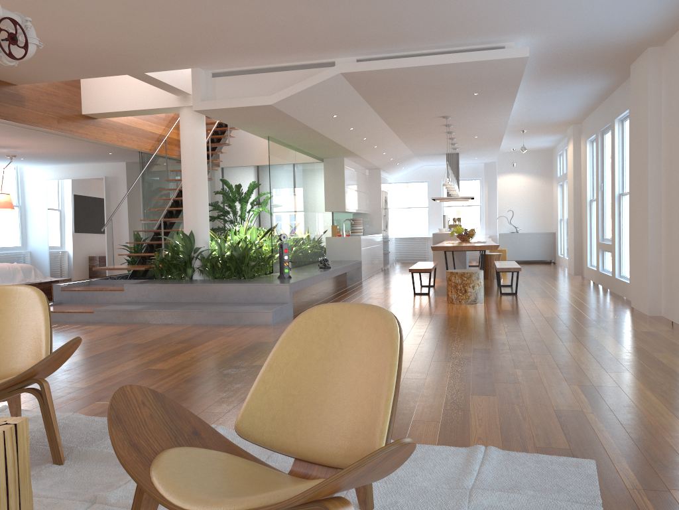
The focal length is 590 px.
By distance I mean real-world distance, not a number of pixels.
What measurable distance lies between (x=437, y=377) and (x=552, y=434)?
44.7 inches

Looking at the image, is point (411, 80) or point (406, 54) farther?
point (411, 80)

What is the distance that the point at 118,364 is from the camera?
175 inches

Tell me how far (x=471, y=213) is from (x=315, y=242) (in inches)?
255

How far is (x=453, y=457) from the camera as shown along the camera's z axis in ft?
8.18

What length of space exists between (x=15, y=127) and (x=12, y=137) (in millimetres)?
1367

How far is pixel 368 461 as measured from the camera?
121 cm

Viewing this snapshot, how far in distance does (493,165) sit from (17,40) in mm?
12778

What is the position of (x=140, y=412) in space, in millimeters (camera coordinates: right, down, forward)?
(-579, 459, 1715)

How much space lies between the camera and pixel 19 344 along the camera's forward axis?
2.92 meters

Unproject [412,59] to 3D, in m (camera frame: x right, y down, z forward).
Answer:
(0.71, -1.89, 5.70)

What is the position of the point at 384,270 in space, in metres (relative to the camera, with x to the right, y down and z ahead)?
(1.01, 0.35, 13.06)

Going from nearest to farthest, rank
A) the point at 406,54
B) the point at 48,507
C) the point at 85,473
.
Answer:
1. the point at 48,507
2. the point at 85,473
3. the point at 406,54

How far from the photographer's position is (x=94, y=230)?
11400 millimetres

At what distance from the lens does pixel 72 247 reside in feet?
37.8

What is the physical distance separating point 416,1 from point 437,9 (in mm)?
264

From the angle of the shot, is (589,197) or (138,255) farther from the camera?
(589,197)

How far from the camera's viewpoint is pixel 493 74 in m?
6.07

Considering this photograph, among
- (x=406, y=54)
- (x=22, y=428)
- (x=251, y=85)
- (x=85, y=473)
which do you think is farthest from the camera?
(x=251, y=85)

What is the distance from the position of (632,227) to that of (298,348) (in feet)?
19.1

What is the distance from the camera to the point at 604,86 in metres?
7.58

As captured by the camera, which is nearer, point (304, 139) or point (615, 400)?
point (615, 400)

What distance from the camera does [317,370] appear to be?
191 centimetres
